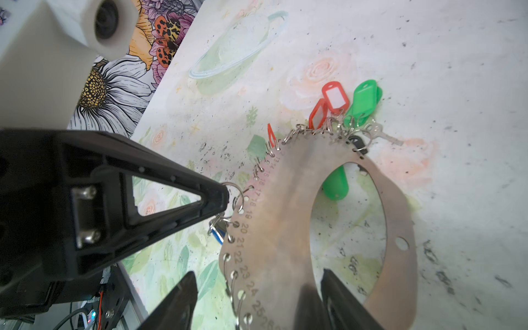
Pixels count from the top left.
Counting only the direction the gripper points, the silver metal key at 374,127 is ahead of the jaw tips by 4.6 inches.
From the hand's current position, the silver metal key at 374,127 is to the right.
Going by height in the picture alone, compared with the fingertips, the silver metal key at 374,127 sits higher.
